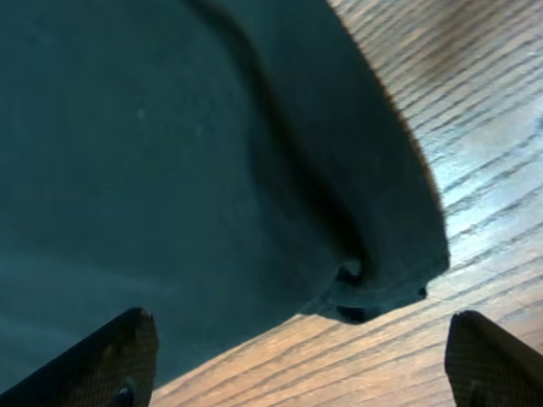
<question>Is the cloth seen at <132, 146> on the left or right of the gripper as seen in the photo?</question>
<answer>Looks like left.</answer>
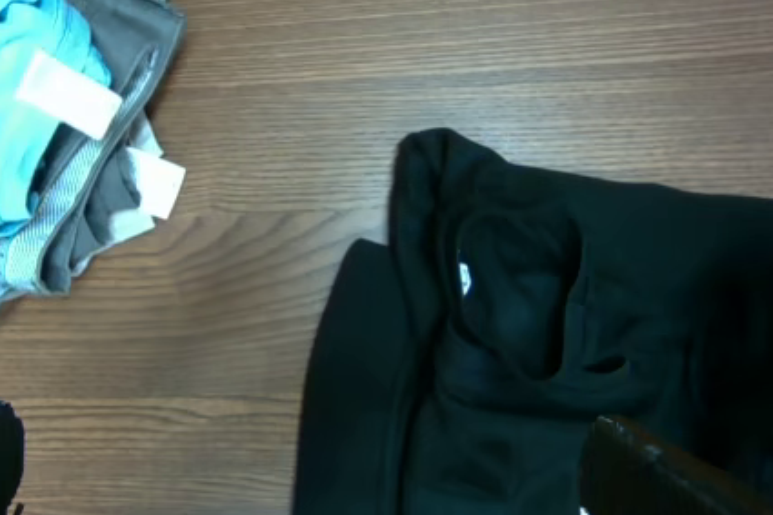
<question>Is the cloth seen at <568, 299> on the left or right of the gripper as seen in the photo?</question>
<answer>Looks like right.</answer>
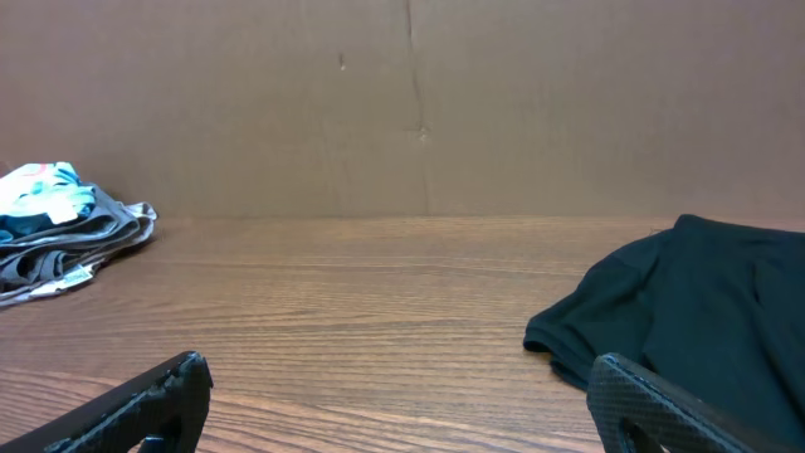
<question>Is the cloth seen at <688, 302> on the left or right of the gripper as seen in the photo?</question>
<answer>Looks like right.</answer>
